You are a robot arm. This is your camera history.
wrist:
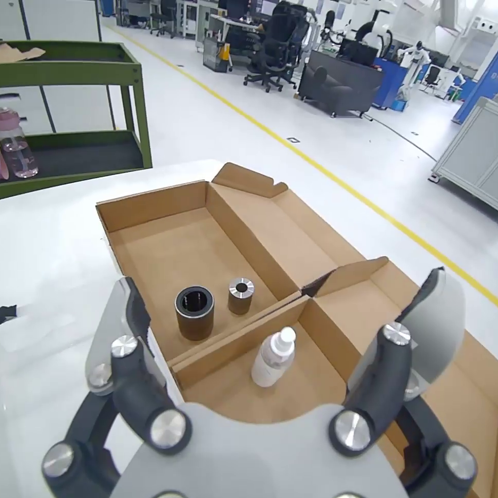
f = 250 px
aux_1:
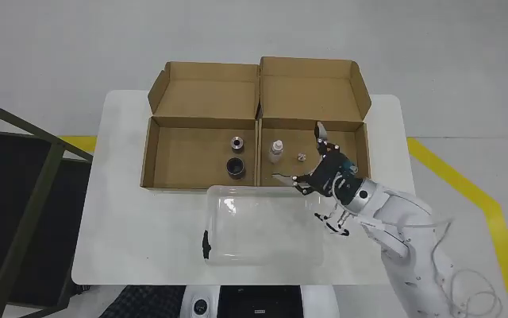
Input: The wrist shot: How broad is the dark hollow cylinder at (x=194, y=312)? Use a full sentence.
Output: Side to side, the width of the dark hollow cylinder at (x=194, y=312) is about 4.8 centimetres.
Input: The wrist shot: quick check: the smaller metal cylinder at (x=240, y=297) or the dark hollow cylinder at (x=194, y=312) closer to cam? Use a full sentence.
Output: Between the smaller metal cylinder at (x=240, y=297) and the dark hollow cylinder at (x=194, y=312), the one more in the foreground is the dark hollow cylinder.
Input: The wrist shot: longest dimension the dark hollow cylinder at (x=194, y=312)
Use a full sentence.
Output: The longest visible dimension of the dark hollow cylinder at (x=194, y=312) is 8.1 centimetres.
